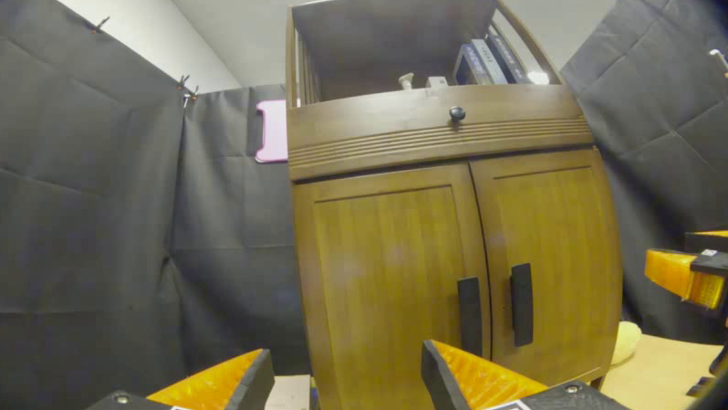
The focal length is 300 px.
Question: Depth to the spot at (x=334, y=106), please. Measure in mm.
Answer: 477 mm

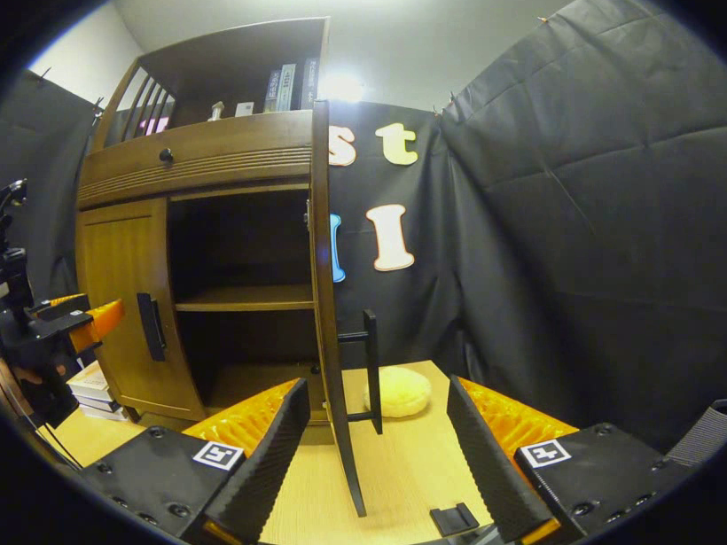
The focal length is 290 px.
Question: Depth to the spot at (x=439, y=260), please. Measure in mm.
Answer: 1273 mm

